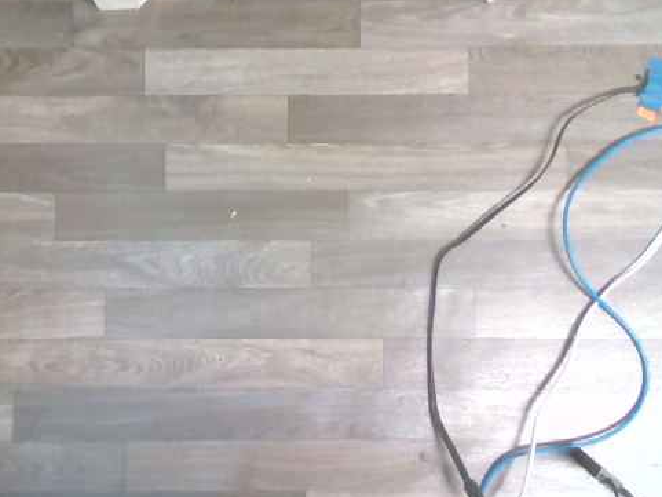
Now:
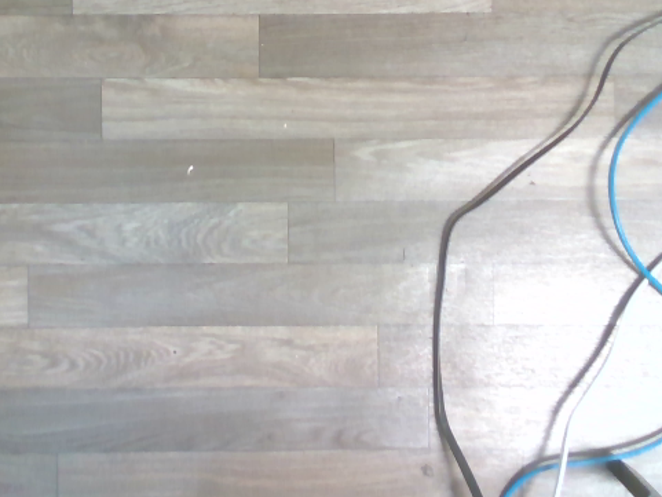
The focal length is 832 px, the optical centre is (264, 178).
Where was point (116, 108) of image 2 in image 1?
[176, 166]
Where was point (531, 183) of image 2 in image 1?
[503, 226]
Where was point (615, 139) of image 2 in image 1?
[568, 191]
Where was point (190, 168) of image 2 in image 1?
[234, 213]
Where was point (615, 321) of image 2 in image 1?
[573, 336]
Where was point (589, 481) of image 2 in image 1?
[556, 466]
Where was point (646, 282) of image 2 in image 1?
[596, 305]
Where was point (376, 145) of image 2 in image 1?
[380, 195]
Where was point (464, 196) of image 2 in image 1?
[450, 235]
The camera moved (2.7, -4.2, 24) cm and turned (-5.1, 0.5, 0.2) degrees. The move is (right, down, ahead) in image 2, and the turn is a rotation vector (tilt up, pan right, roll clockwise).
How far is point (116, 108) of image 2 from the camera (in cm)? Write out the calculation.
In image 1: (176, 166)
Lens distortion: small
Without the rotation = (176, 166) rotated by (5.1, -0.5, -0.2) degrees = (168, 92)
Disparity in x = 168 - 116 = 52 px
Pixels from centre = 168 - 264 = -96 px
Depth = (focal length * move right - pixels from centre * move ahead) / disparity = (832 * 2.7 - (-96) * 24) / 52 = (2246.4 - (-2304)) / 52 = 4550.4 / 52 = 87.5 cm
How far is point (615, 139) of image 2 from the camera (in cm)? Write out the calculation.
In image 1: (568, 191)
Lens distortion: small
Without the rotation = (568, 191) rotated by (5.1, -0.5, -0.2) degrees = (560, 116)
Disparity in x = 560 - 615 = -55 px
Pixels from centre = 560 - 264 = 296 px
Depth = (focal length * move right - pixels from centre * move ahead) / disparity = (832 * 2.7 - 296 * 24) / (-55) = (2246.4 - 7104) / (-55) = -4857.6 / (-55) = 88.3 cm
